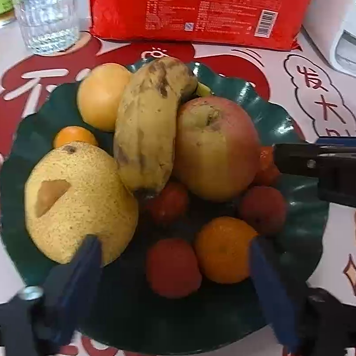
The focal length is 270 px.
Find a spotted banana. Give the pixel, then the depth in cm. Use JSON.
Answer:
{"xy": [149, 128], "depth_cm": 13.0}

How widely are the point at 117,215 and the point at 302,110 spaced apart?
0.788ft

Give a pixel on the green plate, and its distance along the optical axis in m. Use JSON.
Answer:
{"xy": [289, 129], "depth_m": 0.219}

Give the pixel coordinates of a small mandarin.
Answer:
(75, 137)

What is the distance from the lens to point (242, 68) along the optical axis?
0.300m

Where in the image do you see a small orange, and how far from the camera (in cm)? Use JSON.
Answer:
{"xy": [224, 246], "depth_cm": 14.6}

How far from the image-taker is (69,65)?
270 mm

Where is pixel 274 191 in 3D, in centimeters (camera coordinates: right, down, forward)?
(6.3, 0.9, 17.0)

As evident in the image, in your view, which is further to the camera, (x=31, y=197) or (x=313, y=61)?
(x=313, y=61)

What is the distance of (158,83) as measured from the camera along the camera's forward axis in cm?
15.1

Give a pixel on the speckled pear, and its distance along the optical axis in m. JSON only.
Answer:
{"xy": [80, 207], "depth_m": 0.122}

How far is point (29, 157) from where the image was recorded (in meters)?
0.177

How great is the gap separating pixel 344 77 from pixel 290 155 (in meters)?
0.302

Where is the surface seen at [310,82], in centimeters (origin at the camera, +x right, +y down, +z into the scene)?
(17.4, -12.2, 30.9)

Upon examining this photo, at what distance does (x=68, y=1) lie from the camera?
0.808ft

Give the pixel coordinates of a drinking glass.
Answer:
(45, 14)

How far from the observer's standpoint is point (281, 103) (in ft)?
0.904

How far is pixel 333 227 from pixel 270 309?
0.498 feet

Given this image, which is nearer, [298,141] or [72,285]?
[72,285]

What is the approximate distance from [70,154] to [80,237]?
0.044 m

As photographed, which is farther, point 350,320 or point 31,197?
point 31,197

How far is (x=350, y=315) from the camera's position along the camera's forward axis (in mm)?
65

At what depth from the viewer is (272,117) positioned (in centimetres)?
22.5
